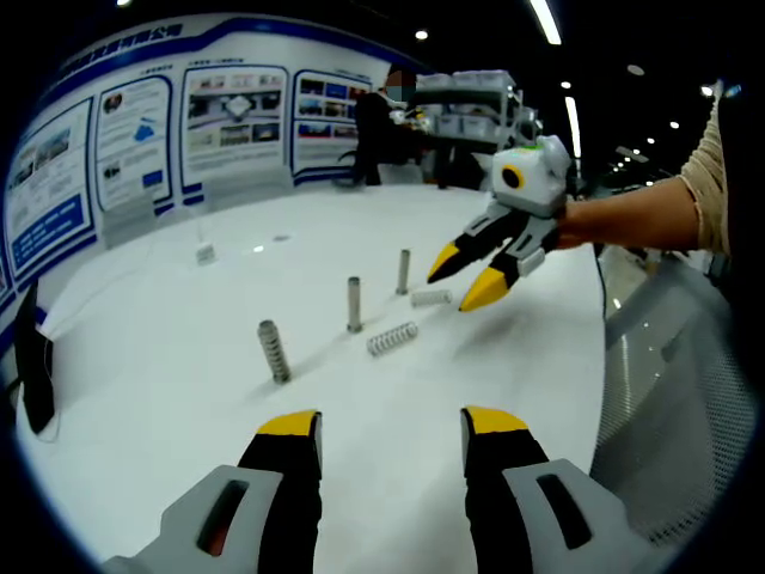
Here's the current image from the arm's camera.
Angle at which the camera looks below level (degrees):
29°
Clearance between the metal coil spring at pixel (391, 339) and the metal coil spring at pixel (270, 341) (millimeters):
72 mm
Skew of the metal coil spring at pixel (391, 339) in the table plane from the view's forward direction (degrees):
53°
